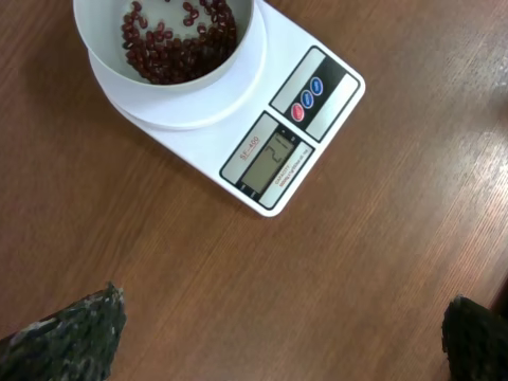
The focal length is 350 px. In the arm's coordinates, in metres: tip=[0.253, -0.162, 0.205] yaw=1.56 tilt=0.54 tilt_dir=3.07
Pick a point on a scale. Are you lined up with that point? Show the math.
Scale: pixel (250, 128)
Spot straight below the gripper: (278, 248)
Error right in the image ≈ -0.026 m
Error up in the image ≈ 0.103 m
Image right, in the arm's axes = (cos(yaw), sin(yaw)) = (cos(1.56), sin(1.56)) = (0.011, 1.000)
Image up, in the arm's axes = (-sin(yaw), cos(yaw)) = (-1.000, 0.011)
Move = error right × image right + error up × image up = -0.026 × (0.011, 1.000) + 0.103 × (-1.000, 0.011) = (-0.103, -0.025) m
Target = tip + move = (0.253, -0.162) + (-0.103, -0.025) = (0.150, -0.187) m
Length of the move = √((-0.103)² + (-0.025)²) = 0.106 m
Lined up (within 0.02 m)? 0.106 ≥ 0.02, so no
